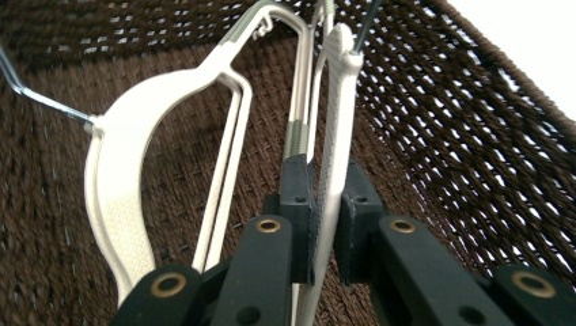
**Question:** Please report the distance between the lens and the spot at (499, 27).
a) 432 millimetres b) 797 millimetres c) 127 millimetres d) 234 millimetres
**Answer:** a

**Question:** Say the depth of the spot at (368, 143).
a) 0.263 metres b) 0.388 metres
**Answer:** a

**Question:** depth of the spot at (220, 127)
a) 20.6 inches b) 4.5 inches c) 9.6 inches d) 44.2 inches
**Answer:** c

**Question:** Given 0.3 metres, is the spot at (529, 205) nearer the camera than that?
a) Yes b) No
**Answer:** a

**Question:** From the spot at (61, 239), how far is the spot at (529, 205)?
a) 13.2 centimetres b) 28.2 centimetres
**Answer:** b

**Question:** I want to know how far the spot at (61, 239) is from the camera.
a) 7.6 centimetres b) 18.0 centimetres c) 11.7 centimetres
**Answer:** b

